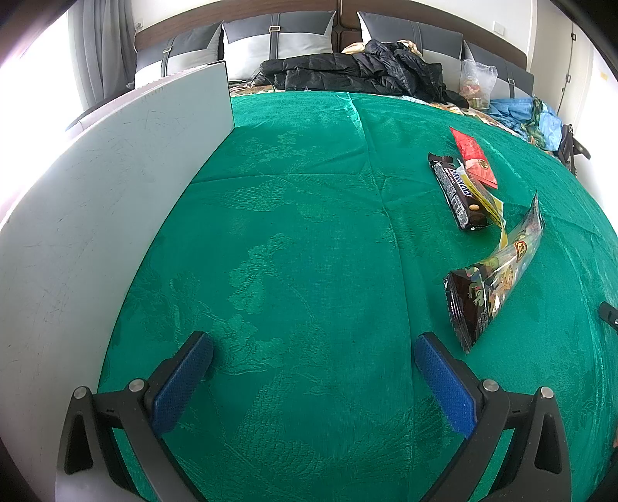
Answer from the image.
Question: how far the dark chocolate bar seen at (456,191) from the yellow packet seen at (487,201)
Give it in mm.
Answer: 32 mm

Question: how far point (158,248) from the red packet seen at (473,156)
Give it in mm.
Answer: 323 mm

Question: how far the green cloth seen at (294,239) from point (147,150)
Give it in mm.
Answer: 130 mm

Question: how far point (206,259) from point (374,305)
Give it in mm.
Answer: 106 mm

